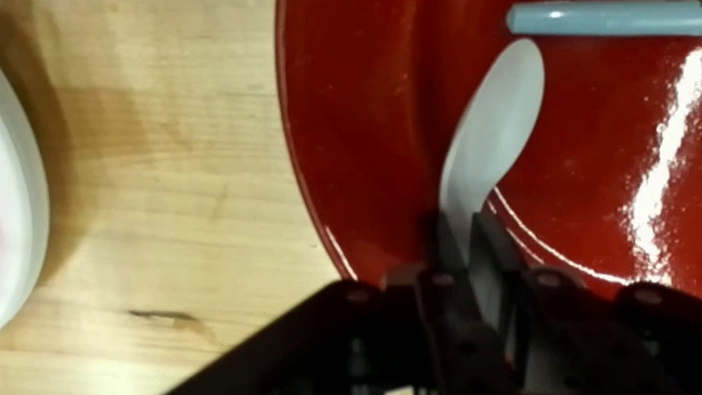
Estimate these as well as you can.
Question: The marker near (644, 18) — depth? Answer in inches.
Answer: approximately 5.9 inches

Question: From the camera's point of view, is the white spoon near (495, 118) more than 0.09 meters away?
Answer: yes

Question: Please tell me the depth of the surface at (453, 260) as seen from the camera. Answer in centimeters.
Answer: approximately 13.8 centimeters

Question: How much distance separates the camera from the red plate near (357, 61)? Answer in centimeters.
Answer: approximately 15.3 centimeters

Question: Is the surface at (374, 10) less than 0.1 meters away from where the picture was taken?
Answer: no

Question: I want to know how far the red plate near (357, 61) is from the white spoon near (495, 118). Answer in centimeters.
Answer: approximately 4.3 centimeters

